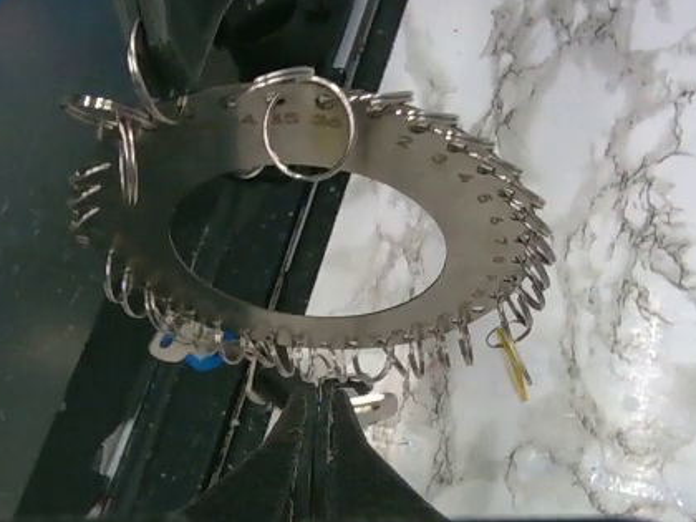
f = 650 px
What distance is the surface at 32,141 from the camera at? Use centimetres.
57.9 cm
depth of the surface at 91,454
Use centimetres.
41.7 cm
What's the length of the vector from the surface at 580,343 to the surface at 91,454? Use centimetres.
31.6 cm
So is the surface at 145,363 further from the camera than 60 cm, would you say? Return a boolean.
false
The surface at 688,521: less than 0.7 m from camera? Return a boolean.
true
